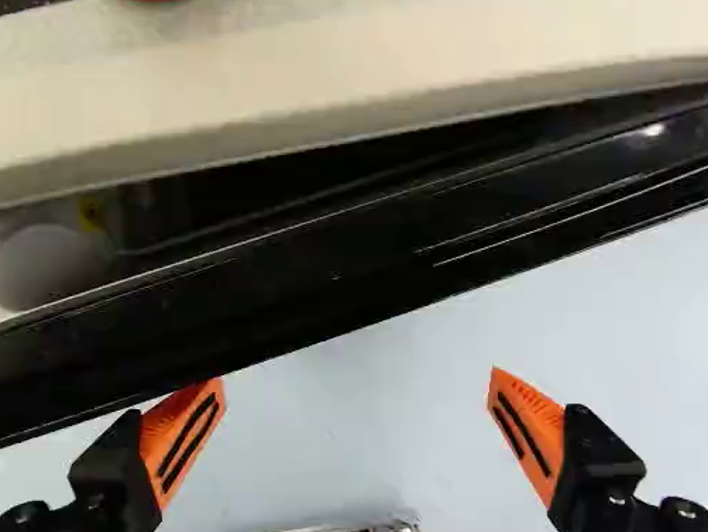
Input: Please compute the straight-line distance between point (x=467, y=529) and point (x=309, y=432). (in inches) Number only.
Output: 19.9
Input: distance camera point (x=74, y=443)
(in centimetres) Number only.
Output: 80.5
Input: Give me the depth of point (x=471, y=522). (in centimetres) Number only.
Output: 82.4
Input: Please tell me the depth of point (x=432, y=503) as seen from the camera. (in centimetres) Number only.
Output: 82.7
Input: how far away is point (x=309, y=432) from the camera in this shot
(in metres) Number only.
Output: 0.838
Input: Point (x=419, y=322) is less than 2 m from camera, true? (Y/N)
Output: Y.
